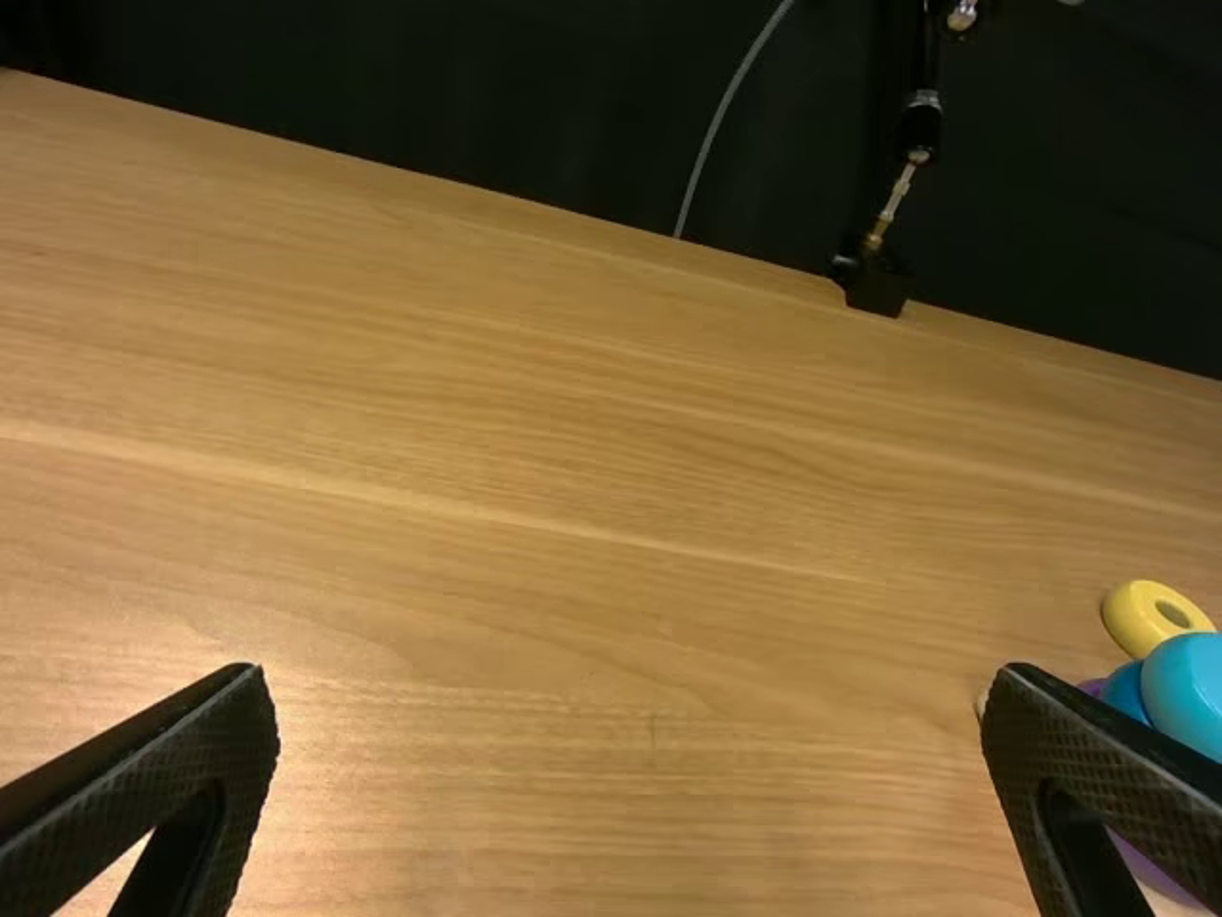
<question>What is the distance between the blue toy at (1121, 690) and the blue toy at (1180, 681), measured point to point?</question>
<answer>0.024 m</answer>
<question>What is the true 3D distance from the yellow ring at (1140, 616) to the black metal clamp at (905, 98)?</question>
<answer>0.433 m</answer>
